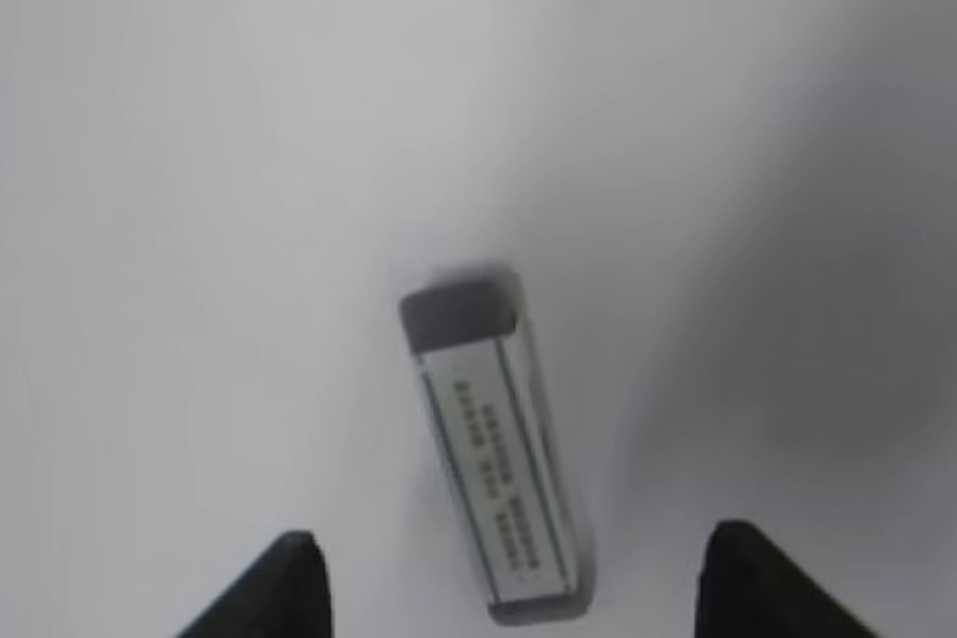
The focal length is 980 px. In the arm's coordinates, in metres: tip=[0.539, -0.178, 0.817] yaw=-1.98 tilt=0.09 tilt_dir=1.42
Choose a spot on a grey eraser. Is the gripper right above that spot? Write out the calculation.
Grey eraser: at (492, 456)
Going straight down, the gripper lands at: (529, 481)
Error right in the image ≈ -0.005 m
Error up in the image ≈ 0.004 m
Image right, in the arm's axes = (cos(yaw), sin(yaw)) = (cos(-1.98), sin(-1.98)) = (-0.398, -0.917)
Image up, in the arm's axes = (-sin(yaw), cos(yaw)) = (0.917, -0.398)
Move = error right × image right + error up × image up = -0.005 × (-0.398, -0.917) + 0.004 × (0.917, -0.398) = (0.006, 0.003) m
Goal = tip + move = (0.539, -0.178) + (0.006, 0.003) = (0.545, -0.175) m
Distance to move = √(0.006² + 0.003²) = 0.007 m
Lined up (within 0.02 m)? 0.007 < 0.02, so yes
